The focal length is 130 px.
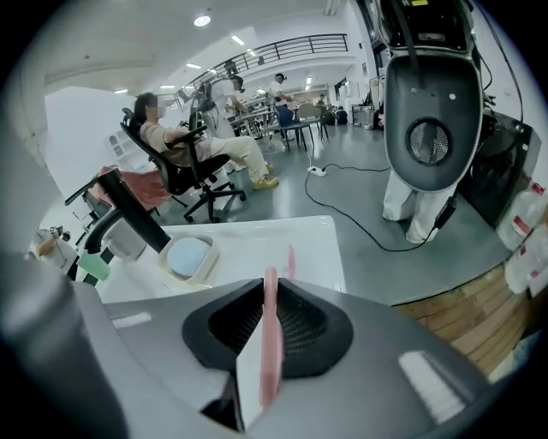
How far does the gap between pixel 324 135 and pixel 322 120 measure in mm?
389

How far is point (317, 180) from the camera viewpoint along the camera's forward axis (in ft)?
3.996

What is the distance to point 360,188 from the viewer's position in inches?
38.27

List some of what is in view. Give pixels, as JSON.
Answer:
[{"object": "pink toothbrush", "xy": [269, 343]}, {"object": "white table", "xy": [257, 236]}]

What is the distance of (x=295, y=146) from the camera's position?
7.814 ft

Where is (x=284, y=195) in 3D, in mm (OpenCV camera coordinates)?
(127, -181, 1167)

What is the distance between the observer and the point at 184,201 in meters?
1.747

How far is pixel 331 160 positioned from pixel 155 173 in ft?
6.872

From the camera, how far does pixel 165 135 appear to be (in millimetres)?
602

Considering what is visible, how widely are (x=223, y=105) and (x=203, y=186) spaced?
3.918ft

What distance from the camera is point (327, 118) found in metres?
3.909

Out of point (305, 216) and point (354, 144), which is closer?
point (305, 216)

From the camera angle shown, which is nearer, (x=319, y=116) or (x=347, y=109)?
(x=319, y=116)

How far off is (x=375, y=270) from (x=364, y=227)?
279 millimetres

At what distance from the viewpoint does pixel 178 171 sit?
2.828 feet

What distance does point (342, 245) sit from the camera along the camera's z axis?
0.660m

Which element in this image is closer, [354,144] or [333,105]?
[354,144]

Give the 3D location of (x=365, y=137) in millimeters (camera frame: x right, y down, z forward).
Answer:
(1948, -1595, 2095)
